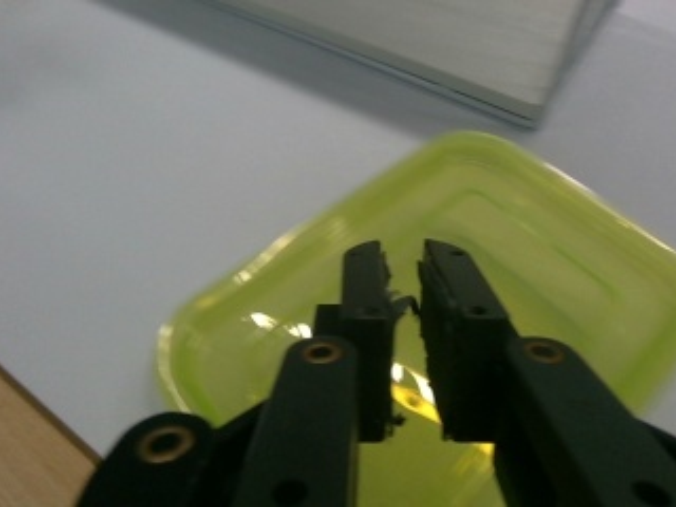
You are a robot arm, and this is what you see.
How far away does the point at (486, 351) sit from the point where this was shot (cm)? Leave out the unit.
7.5
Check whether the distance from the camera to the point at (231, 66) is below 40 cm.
yep
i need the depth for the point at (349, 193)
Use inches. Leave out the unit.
9.4
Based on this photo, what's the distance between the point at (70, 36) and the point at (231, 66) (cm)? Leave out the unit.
12.3
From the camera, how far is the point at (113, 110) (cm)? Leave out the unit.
28.2
